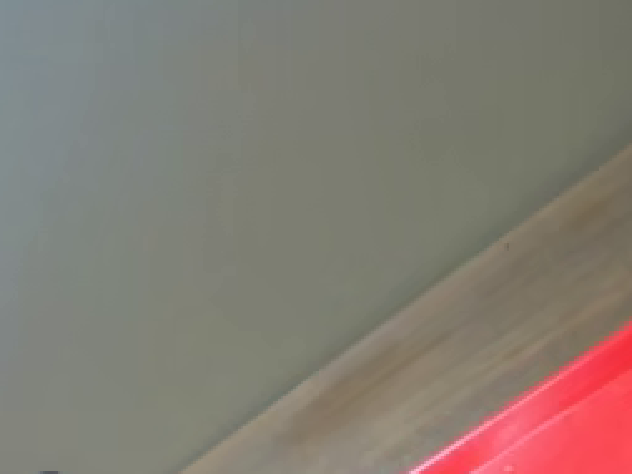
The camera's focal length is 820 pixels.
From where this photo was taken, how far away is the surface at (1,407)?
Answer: 83.1 centimetres from the camera.
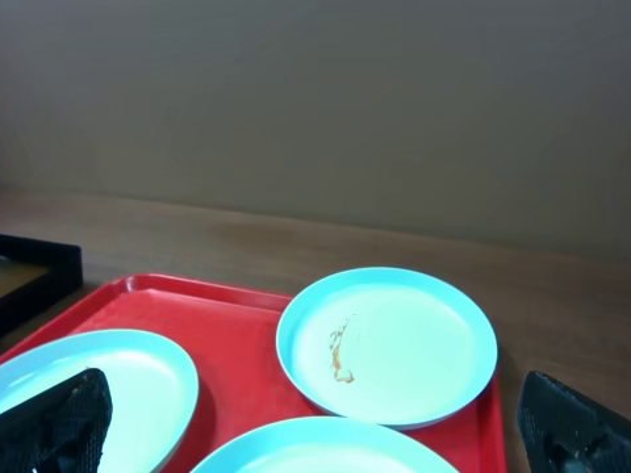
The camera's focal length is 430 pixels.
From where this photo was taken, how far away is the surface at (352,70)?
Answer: 56.9 centimetres from the camera.
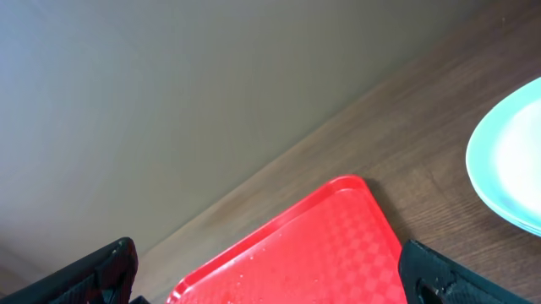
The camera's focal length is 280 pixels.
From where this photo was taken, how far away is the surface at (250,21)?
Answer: 52.9 centimetres from the camera.
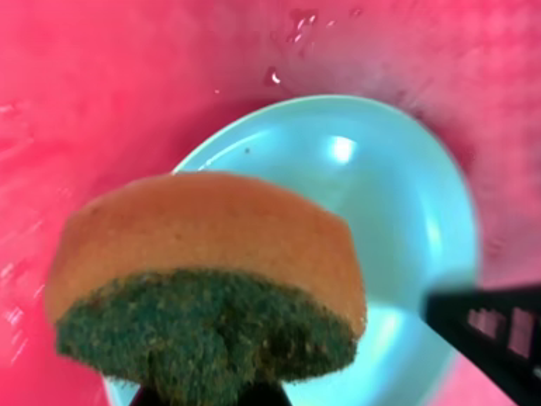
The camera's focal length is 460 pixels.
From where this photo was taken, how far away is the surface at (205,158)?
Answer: 18.7 centimetres from the camera.
